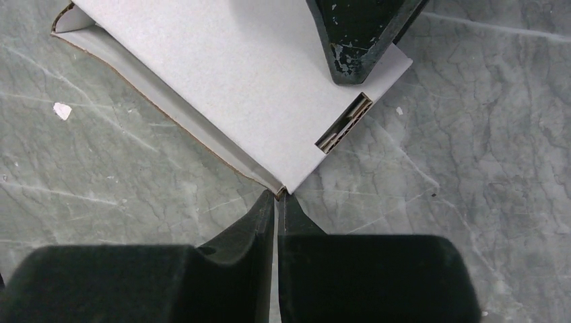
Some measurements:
The left/right gap between the gripper fingers and the paper box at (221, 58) measures 2.4 centimeters left.
In camera coordinates, the paper box has a depth of 12.4 centimeters.
